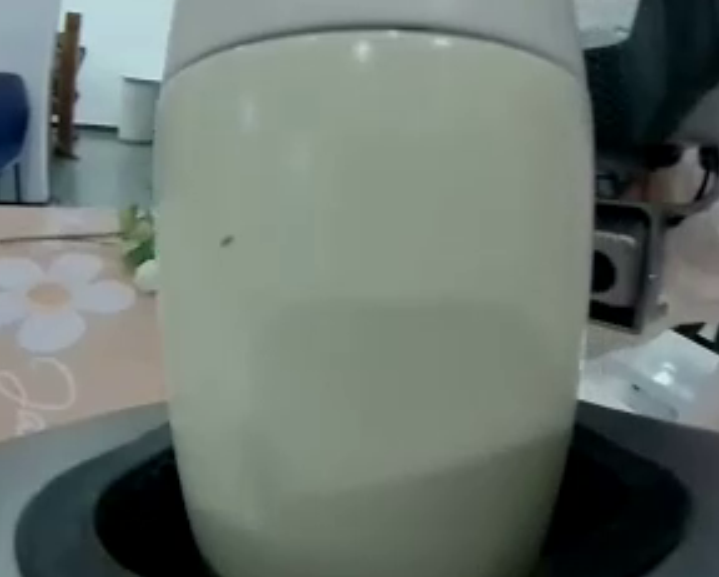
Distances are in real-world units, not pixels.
The vector from the point at (148,393) to the point at (33,198) has a length of 228 cm.
The distance between the lens and the point at (148,393) is 27 cm.
Along the camera's viewing axis, the point at (123,23) is 307 cm out.
Taking depth into account, the point at (53,1) and the point at (103,335) are 224 cm apart.
In this image, the depth of the point at (378,91) is roughly 4 cm.
The distance between the lens and the point at (98,93) is 331 cm.
From the viewpoint of this photo, the point at (33,198) is 170 cm away.
The point at (103,335) is at a depth of 30 cm.
